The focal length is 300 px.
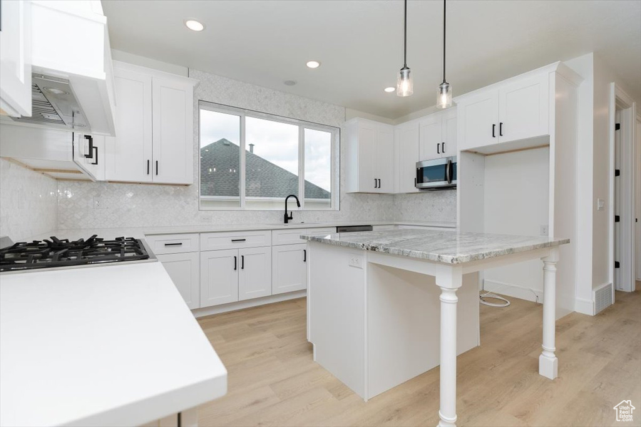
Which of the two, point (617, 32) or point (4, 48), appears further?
point (617, 32)

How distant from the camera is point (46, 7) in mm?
763

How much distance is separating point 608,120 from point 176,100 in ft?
15.9

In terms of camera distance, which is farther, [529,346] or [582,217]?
[582,217]

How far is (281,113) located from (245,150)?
75 cm

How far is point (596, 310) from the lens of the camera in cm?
313

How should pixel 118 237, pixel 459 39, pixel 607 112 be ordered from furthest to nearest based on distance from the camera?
pixel 607 112 > pixel 459 39 > pixel 118 237

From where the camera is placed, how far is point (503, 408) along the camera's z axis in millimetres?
1675

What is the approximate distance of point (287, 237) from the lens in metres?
3.62

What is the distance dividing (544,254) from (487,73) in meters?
2.66

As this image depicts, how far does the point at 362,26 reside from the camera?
2.70 m

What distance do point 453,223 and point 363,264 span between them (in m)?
3.12

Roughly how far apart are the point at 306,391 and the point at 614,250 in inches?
169

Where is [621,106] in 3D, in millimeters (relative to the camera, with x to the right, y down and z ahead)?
(3877, -1377, 3859)

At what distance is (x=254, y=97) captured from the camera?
12.9ft

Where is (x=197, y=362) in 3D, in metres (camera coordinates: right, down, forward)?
(-0.18, 0.22, 0.44)

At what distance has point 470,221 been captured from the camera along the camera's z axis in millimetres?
3859

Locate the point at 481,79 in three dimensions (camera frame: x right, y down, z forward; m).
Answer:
(2.03, -1.70, 3.78)

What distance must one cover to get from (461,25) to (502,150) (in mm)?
1730

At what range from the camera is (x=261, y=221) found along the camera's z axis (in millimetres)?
4031

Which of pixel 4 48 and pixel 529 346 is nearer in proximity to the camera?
pixel 4 48

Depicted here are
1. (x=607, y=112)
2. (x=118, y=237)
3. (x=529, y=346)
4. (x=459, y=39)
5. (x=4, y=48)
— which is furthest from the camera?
(x=607, y=112)

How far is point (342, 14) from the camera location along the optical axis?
2535 mm
